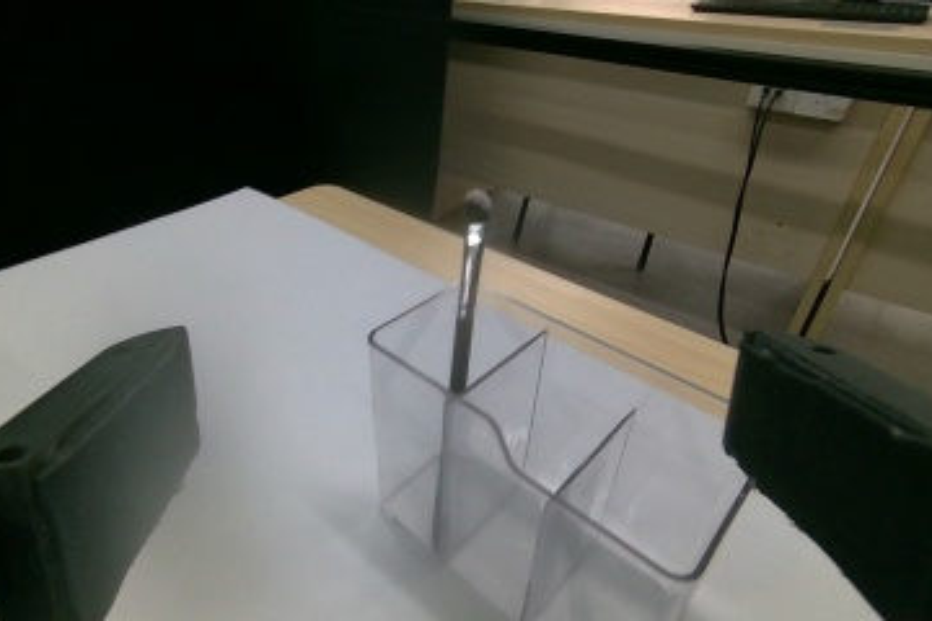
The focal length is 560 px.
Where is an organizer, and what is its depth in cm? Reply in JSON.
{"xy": [588, 485], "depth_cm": 19.6}
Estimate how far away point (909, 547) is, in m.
0.061
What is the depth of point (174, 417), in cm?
8.1
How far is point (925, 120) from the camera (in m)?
1.003
